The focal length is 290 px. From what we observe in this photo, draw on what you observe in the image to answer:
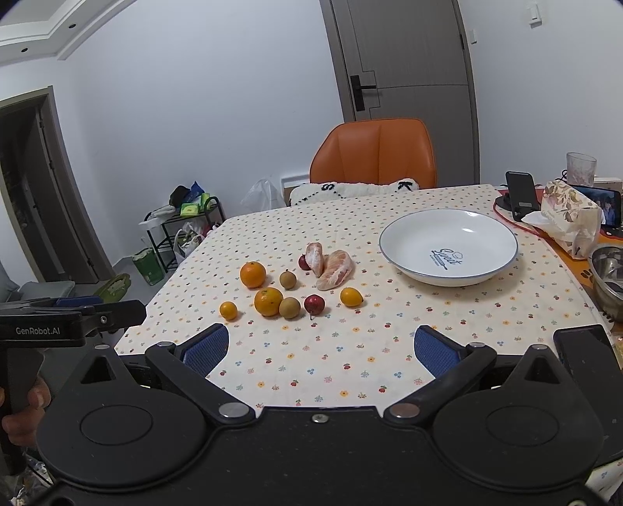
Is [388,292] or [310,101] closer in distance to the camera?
[388,292]

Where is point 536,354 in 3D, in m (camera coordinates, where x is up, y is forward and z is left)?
(-0.031, 0.069, -0.068)

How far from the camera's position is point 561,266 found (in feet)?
1.041

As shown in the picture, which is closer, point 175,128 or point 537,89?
point 537,89

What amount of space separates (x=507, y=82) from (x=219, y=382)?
1651 mm

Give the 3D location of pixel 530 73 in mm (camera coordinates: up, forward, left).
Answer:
(791, 809, -907)

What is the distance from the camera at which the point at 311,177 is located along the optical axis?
3.462ft

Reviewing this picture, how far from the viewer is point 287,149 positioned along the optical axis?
1848mm

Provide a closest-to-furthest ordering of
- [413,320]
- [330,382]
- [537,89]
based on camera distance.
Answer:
[330,382], [413,320], [537,89]

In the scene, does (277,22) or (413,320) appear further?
(277,22)

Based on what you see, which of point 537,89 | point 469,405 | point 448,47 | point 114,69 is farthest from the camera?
point 114,69

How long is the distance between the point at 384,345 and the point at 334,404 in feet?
0.286

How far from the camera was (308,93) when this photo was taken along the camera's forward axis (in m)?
1.647

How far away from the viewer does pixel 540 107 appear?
83.5 centimetres

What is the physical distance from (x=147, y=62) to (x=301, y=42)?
119.1 cm

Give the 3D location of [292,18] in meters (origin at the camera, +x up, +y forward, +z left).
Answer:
(1.507, 1.377, 0.175)

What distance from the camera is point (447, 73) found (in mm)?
1444

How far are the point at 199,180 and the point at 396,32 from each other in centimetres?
173.1

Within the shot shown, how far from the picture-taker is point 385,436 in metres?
0.049

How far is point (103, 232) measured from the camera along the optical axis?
226.8 cm

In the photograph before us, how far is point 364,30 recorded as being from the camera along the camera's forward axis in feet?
4.507

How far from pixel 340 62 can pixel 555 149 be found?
1.317m

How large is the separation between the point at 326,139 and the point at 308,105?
841 millimetres
